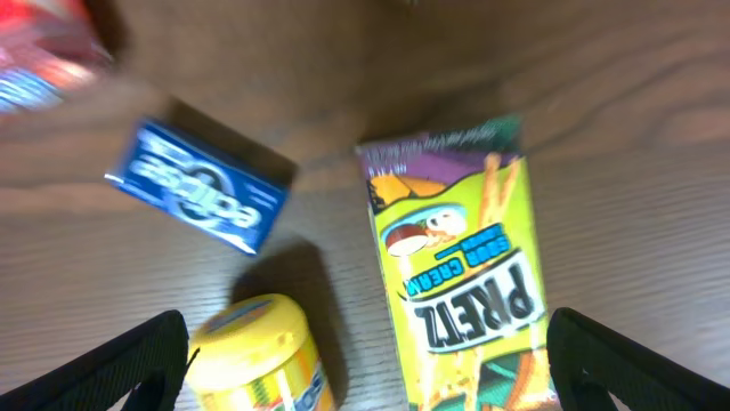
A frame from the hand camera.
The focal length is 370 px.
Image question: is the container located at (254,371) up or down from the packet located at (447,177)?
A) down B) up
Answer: A
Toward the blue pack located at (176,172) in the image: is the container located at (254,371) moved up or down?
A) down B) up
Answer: B
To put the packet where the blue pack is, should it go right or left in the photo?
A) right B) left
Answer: B
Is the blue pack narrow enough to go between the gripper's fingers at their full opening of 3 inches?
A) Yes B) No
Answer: A
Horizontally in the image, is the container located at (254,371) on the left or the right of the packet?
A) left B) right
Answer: A
